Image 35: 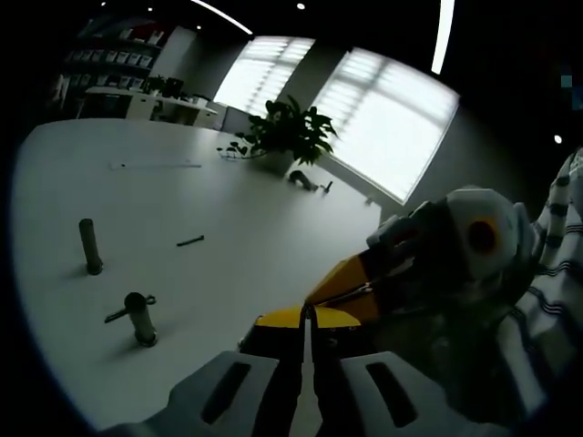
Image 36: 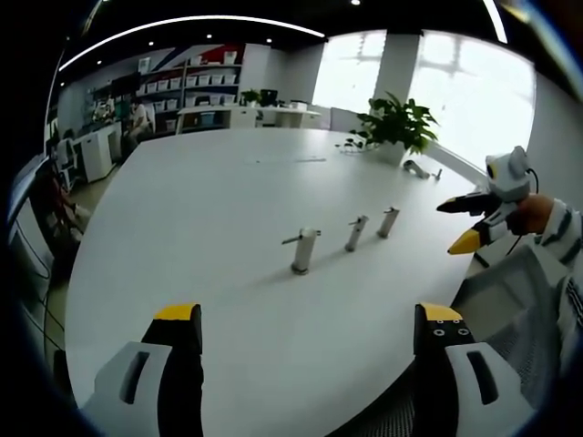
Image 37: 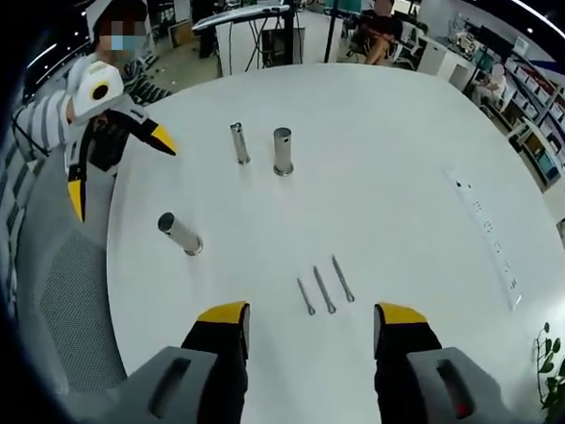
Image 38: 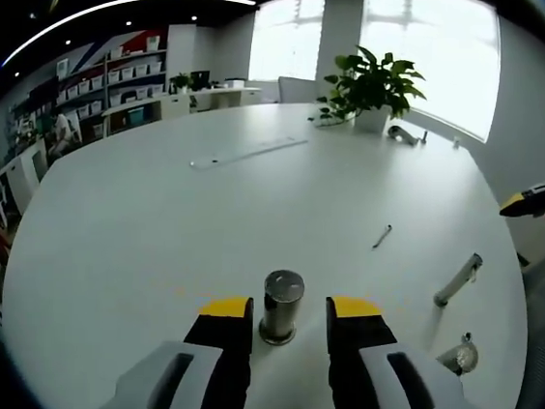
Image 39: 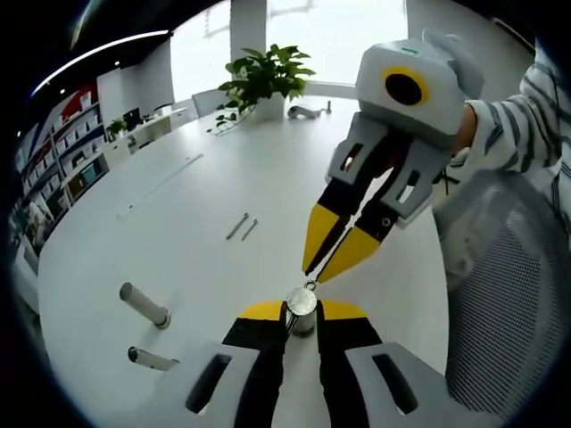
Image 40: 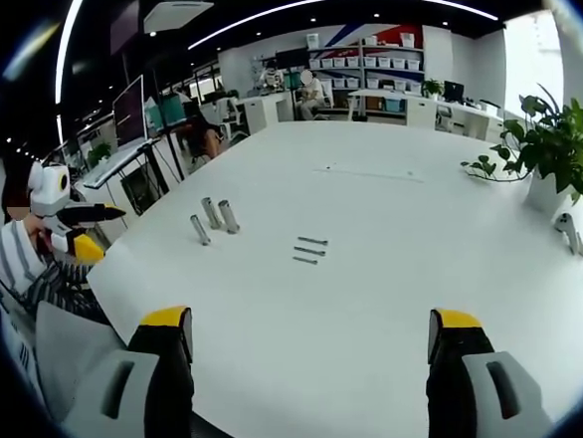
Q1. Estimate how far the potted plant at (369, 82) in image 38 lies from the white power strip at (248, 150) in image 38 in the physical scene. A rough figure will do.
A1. around 0.6 m

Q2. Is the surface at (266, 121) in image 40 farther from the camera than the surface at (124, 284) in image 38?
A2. yes

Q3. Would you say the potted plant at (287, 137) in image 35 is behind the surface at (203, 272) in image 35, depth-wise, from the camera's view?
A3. yes

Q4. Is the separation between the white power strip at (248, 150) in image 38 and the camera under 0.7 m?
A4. yes

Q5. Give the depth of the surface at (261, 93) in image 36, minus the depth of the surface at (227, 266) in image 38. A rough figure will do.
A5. 2.9 m

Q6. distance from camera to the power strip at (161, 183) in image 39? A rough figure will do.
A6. around 0.4 m

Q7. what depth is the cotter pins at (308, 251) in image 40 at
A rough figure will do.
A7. around 0.3 m

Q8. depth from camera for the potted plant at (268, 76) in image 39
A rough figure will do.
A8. around 0.6 m

